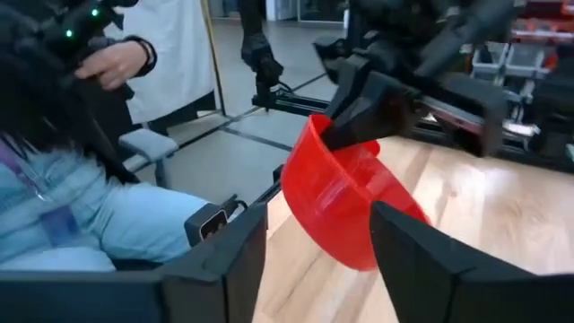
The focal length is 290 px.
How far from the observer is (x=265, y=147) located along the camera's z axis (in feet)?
6.82

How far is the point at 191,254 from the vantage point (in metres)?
0.07

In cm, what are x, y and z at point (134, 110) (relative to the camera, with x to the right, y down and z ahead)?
(-102.8, -34.6, 191.7)

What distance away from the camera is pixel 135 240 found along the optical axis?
69.5 centimetres

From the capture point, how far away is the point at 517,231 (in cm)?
37.6

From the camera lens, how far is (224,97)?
278.4 cm

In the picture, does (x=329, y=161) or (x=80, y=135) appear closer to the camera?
(x=329, y=161)

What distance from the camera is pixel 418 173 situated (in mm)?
497

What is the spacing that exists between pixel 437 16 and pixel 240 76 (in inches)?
121.76

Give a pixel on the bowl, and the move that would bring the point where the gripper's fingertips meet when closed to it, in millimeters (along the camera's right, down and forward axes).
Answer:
[345, 192], offset (17, -4, 29)

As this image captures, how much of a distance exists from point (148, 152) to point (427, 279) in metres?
0.91

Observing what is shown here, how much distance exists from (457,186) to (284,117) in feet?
7.09

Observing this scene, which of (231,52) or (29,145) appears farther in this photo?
(231,52)

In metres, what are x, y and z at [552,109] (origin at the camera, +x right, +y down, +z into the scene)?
(0.425, -0.085, 0.463)

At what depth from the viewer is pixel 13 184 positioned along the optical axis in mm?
544

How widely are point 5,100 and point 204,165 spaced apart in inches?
53.67

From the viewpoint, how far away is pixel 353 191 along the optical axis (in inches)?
5.38
